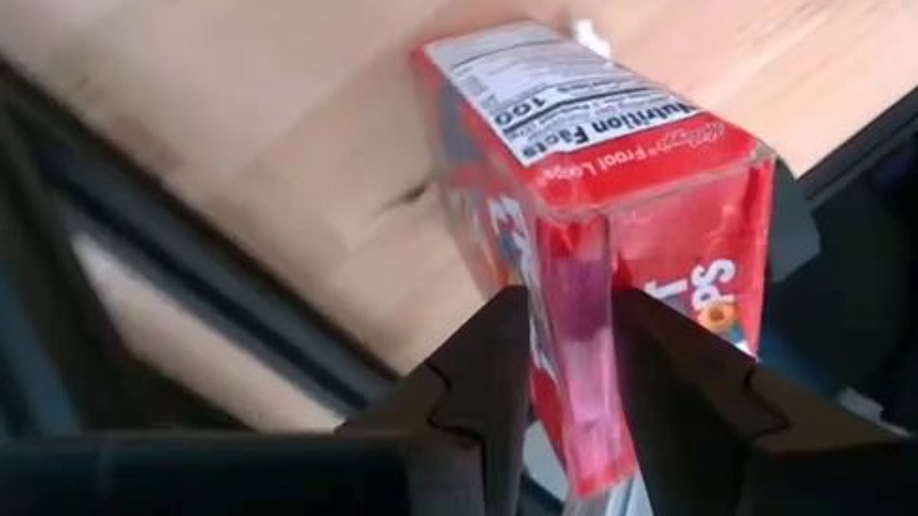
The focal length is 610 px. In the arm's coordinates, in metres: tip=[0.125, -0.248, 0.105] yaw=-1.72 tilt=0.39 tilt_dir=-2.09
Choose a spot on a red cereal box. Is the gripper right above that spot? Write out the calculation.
Red cereal box: pixel (600, 226)
Going straight down, the gripper lands at: (576, 318)
Gap right in the image ≈ 0.001 m
Gap up in the image ≈ 0.020 m
Image right, in the arm's axes = (cos(yaw), sin(yaw)) = (cos(-1.72), sin(-1.72)) = (-0.149, -0.989)
Image up, in the arm's axes = (-sin(yaw), cos(yaw)) = (0.989, -0.149)
Move = gap right × image right + gap up × image up = 0.001 × (-0.149, -0.989) + 0.020 × (0.989, -0.149) = (0.020, -0.004) m
Goal = tip + move = (0.125, -0.248) + (0.020, -0.004) = (0.145, -0.252) m
Distance to move = √(0.020² + (-0.004)²) = 0.02040 m
Lined up (within 0.02 m)? 0.02040 ≥ 0.02, so no
